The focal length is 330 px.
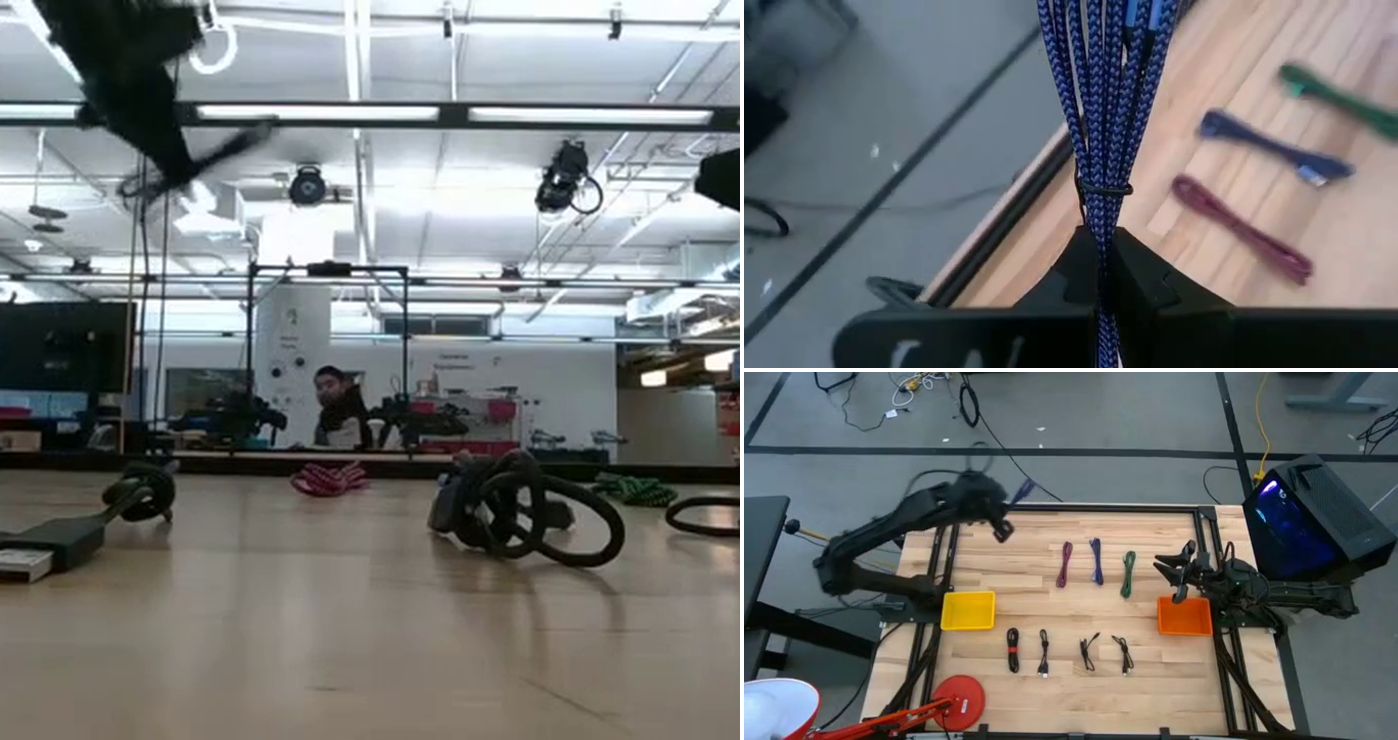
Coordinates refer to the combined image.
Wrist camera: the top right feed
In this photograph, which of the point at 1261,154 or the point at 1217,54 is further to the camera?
the point at 1217,54

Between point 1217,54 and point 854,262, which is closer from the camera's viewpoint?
point 1217,54

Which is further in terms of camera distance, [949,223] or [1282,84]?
[949,223]

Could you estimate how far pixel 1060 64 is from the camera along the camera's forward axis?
3.41 inches

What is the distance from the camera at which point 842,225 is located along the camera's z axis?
1465mm

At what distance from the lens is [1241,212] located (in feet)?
1.218

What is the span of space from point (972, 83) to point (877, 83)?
0.577 meters

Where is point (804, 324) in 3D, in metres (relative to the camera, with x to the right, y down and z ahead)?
(-1.088, 0.549, 1.318)

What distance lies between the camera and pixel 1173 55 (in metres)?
0.479

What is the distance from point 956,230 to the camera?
53.80 inches

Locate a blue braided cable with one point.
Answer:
(1096, 123)

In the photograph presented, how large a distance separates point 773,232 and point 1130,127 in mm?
1993

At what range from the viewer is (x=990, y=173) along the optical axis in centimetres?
145.9

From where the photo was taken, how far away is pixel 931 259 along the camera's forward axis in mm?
1329

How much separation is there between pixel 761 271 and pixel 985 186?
105.4 centimetres

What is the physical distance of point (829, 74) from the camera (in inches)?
75.15

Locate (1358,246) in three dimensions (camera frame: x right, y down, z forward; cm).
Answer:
(29.4, 6.2, 33.8)

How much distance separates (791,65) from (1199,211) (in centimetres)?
257.5
